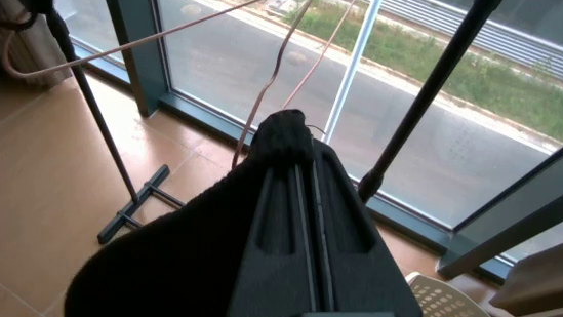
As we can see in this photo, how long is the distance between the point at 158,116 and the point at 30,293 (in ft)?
2.631

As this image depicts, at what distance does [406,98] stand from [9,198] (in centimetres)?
144.7

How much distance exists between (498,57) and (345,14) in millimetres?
445

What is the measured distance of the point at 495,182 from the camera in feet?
3.912

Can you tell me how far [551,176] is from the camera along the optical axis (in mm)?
925

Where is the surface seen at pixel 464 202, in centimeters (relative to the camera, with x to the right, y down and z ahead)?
(73.7, 17.8, 133.2)

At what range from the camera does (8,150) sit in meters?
1.265

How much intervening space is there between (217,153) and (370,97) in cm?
65.4

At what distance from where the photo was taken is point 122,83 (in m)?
1.536

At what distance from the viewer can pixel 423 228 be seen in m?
1.362

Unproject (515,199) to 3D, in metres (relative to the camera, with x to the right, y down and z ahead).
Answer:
(0.738, 0.130, 1.039)

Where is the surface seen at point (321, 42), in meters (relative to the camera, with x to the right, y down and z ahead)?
(0.135, -0.390, 1.117)

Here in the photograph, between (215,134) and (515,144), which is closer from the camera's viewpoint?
(515,144)

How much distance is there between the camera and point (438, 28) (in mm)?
918

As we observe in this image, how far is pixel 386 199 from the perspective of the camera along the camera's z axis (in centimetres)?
143.5

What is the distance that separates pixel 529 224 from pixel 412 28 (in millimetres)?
653

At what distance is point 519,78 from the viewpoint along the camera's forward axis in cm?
91.5

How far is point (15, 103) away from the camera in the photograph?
54.72 inches

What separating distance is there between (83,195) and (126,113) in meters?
0.416
